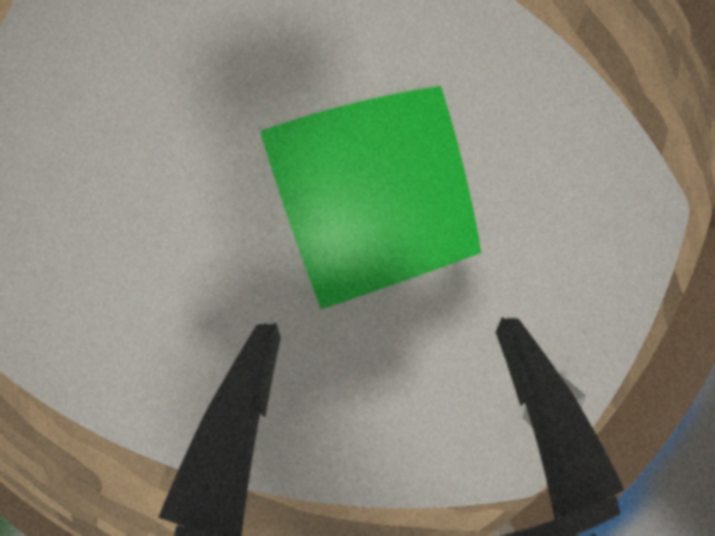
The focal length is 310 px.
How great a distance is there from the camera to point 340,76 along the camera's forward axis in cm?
11.6

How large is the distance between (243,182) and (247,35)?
6.8 cm

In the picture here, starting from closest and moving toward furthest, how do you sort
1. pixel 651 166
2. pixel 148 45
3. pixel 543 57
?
pixel 148 45, pixel 543 57, pixel 651 166

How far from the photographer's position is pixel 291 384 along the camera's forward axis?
0.496 ft

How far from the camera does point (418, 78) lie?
12.1 cm

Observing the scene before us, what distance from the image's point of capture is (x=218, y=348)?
0.14m

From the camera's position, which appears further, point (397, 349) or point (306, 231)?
point (397, 349)

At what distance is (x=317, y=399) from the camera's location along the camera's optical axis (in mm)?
156

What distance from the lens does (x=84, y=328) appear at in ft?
0.41

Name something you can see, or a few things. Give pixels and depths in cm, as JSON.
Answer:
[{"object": "tile", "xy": [373, 191], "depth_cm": 12.9}]

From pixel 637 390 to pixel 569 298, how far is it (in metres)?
2.08

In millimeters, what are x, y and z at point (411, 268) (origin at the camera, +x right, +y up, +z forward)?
(25, 0, 141)

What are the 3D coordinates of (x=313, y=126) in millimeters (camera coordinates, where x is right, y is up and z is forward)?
(-18, 58, 118)

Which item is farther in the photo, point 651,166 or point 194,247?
point 651,166

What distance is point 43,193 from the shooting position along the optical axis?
102 mm

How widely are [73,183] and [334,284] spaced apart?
143 mm

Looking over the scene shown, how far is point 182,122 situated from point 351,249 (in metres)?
0.09

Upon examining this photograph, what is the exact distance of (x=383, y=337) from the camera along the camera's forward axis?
15.2 centimetres
